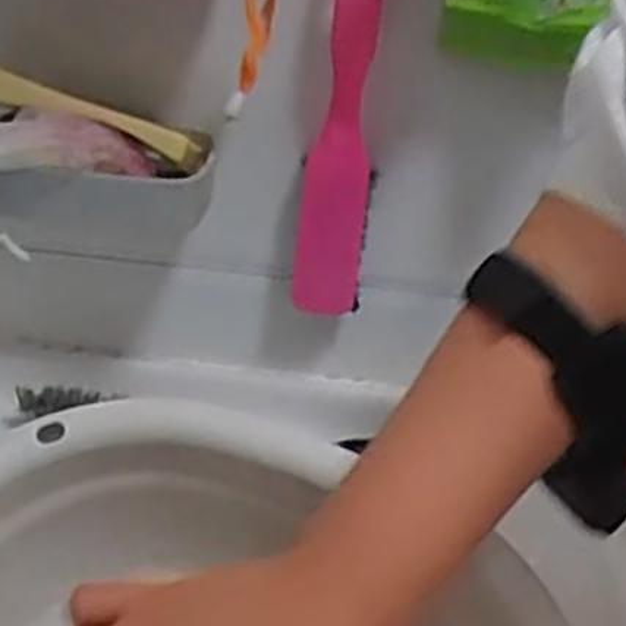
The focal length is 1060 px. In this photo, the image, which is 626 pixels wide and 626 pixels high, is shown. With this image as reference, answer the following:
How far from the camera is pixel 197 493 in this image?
19.76 inches

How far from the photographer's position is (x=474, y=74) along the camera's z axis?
0.61 metres

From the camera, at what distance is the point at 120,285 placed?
677 mm

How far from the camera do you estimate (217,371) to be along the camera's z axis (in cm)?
68.9

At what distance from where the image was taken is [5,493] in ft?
1.55

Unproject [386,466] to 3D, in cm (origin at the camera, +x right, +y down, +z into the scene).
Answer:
(2.5, 5.3, 36.5)

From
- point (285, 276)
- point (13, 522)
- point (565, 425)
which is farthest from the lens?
point (285, 276)

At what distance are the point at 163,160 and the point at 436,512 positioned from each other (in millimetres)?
291

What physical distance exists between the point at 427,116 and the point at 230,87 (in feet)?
0.40

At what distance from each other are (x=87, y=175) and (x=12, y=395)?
0.605 feet

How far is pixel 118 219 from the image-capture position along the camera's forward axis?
57.2 cm

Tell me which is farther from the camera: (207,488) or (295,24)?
(295,24)

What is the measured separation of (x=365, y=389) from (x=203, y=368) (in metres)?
0.11

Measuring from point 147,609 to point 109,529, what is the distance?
139mm

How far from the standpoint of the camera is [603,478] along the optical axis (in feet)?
1.31

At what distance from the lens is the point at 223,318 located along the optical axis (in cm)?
69.3

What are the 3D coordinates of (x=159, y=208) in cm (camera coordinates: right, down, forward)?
(-8.2, -5.6, 57.2)

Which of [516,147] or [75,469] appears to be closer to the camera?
[75,469]

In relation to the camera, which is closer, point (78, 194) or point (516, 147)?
point (78, 194)

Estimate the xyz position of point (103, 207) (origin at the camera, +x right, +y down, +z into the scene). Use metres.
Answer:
(-0.110, -0.056, 0.561)

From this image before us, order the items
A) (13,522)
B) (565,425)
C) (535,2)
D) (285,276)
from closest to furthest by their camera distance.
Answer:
(565,425) < (13,522) < (535,2) < (285,276)

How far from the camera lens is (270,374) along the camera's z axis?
2.262ft

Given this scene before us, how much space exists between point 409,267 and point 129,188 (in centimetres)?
19.3
